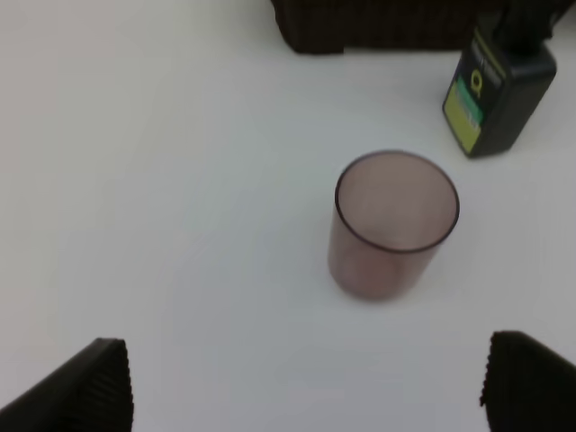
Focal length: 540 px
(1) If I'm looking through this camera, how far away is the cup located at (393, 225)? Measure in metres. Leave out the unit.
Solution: 0.369
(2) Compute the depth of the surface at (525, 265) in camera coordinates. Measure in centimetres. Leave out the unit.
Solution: 38.3
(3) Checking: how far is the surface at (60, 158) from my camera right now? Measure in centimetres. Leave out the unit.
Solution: 41.7
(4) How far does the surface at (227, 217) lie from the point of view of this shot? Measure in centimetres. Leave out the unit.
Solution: 39.4
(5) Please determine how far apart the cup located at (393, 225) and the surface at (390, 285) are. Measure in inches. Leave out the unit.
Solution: 2.1
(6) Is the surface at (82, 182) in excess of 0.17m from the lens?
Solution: Yes.
